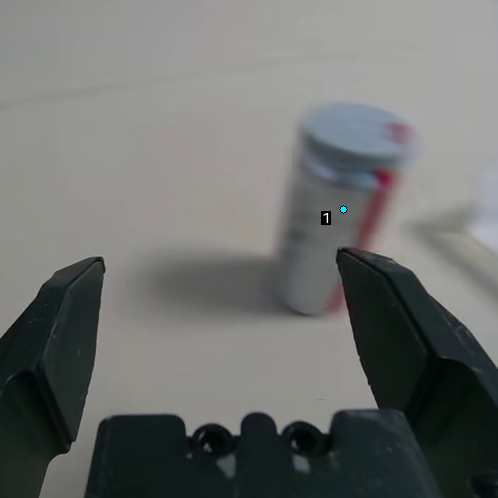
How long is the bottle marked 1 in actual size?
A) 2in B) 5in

B

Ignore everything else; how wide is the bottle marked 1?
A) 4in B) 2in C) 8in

B

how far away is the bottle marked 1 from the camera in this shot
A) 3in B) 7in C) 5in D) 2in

B

